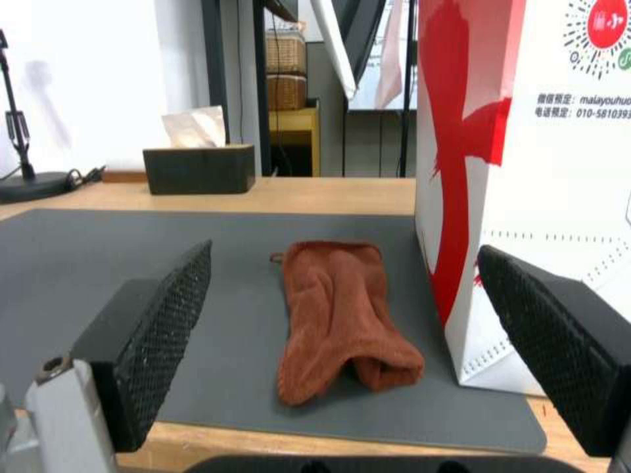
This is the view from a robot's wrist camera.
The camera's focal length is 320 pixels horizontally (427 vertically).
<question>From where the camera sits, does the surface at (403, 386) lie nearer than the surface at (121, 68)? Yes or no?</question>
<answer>Yes.</answer>
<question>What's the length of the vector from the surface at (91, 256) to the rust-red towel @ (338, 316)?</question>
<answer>15.7 in.</answer>
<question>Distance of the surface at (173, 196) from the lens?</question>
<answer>28.9 in.</answer>
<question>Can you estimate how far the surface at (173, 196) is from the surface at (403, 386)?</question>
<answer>25.6 in.</answer>
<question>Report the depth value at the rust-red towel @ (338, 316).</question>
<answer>10.2 in.</answer>
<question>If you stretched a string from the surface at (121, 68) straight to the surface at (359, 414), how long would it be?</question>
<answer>36.8 in.</answer>
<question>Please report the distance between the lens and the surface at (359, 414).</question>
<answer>8.7 in.</answer>
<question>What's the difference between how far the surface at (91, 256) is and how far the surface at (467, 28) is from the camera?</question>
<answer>8.6 in.</answer>
